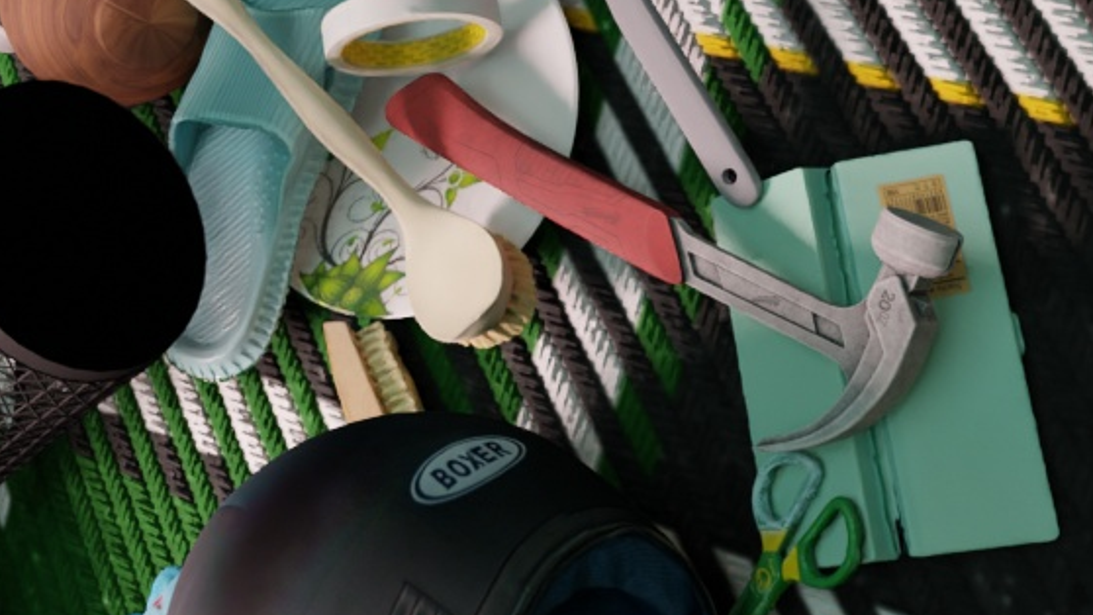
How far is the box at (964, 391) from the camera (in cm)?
83.9
